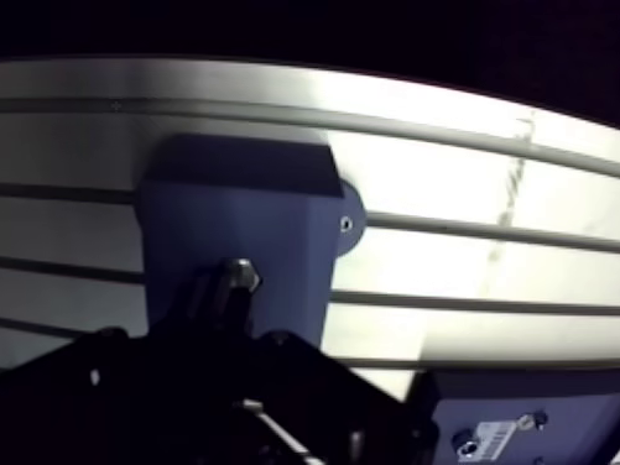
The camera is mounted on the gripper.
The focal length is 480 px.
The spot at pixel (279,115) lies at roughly 22.7 cm from the camera.
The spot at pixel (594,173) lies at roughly 24.0 cm from the camera.
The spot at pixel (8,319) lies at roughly 27.5 cm from the camera.
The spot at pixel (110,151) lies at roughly 22.6 cm from the camera.
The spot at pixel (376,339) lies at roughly 28.5 cm from the camera.
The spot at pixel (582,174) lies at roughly 23.9 cm from the camera.
